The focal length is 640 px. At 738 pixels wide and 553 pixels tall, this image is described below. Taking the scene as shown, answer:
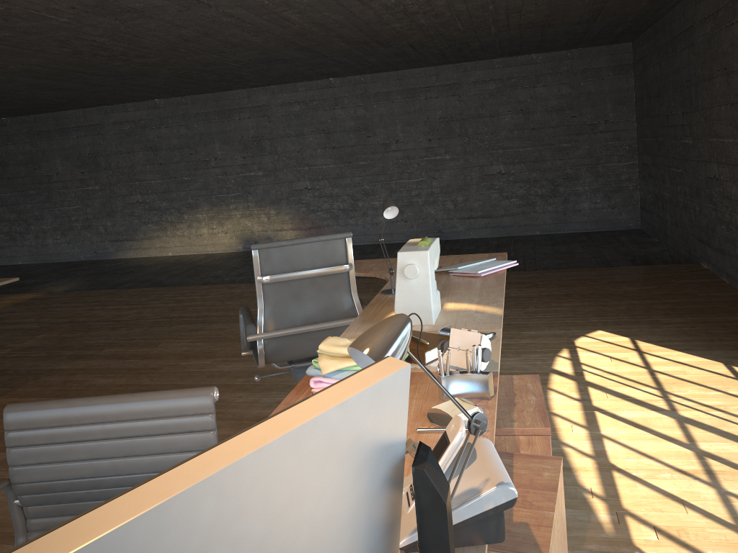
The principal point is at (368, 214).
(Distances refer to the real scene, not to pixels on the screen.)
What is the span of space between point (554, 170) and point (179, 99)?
6.00 m

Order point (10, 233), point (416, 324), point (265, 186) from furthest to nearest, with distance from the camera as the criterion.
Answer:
point (10, 233) > point (265, 186) > point (416, 324)

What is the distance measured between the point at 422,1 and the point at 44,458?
4.50 m

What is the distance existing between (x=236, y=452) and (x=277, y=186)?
975 cm

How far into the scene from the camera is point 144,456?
143 centimetres

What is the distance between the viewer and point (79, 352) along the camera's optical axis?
16.4 feet

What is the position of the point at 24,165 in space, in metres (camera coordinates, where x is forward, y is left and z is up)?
(11.16, 6.05, 0.86)

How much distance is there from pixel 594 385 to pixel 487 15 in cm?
376

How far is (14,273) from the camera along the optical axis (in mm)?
10323

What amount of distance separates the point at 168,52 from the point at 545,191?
18.2 ft

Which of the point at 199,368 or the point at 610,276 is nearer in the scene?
the point at 199,368

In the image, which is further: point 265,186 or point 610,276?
point 265,186

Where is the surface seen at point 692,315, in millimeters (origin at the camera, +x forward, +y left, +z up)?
(4482, -2278, -712)

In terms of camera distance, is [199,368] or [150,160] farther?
[150,160]

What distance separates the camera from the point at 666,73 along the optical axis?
6927mm

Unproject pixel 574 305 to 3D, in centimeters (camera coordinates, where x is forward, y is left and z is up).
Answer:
(502, -162, -72)

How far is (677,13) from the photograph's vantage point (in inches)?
249

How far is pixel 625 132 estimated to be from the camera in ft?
29.2

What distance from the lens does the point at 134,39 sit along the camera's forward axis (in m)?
5.59

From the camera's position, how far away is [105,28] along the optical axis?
5.05 m

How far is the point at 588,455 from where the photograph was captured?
106 inches

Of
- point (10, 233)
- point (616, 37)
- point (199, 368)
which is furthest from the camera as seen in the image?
point (10, 233)

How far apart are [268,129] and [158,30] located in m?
4.77
